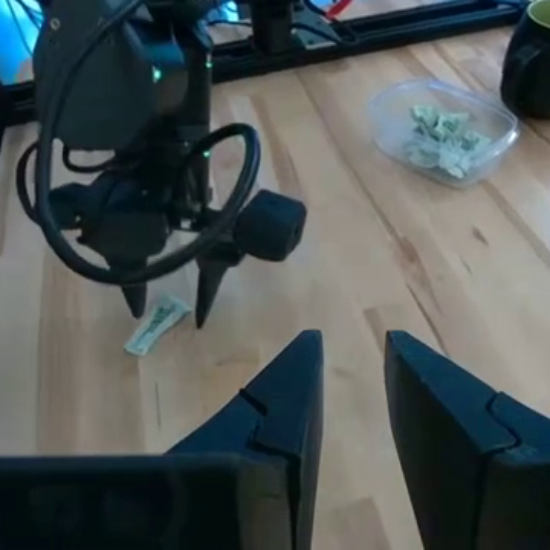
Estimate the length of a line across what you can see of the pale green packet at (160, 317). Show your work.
Actual size ≈ 5.7 cm
Edges: (127, 351), (179, 299)
Apparent size = √((179 − 127)² + (351 − 299)²) = 74 px
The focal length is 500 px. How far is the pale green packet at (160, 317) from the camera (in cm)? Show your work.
Distance from the camera = focal length × actual size ÷ apparent size = 500 × 5.7 ÷ 74 = 38.5 cm
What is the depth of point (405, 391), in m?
0.091
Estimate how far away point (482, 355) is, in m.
0.365
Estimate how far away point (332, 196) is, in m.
0.493
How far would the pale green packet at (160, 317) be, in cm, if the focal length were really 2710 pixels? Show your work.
Distance from the camera = focal length × actual size ÷ apparent size = 2710 × 5.7 ÷ 74 = 208.7 cm
